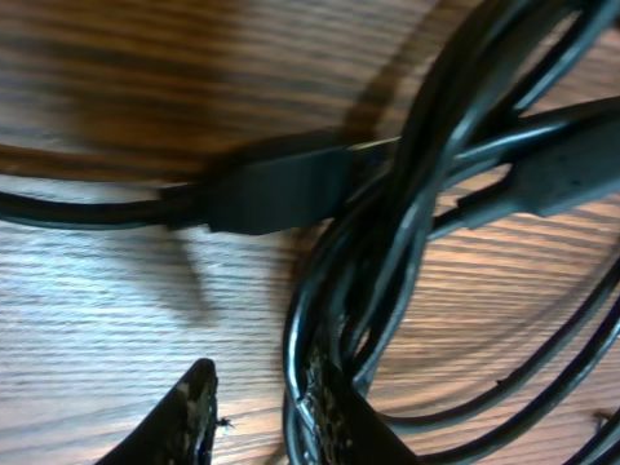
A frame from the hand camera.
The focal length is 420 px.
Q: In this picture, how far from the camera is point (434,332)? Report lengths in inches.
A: Looks like 5.1 in.
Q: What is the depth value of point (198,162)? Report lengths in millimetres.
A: That's 79 mm.
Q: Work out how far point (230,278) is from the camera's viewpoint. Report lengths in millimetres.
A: 97 mm from the camera.
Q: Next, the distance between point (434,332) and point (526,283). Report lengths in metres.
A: Best guess: 0.030 m.
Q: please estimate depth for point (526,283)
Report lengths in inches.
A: It's roughly 5.1 in from the lens.
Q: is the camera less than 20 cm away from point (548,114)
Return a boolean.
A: true
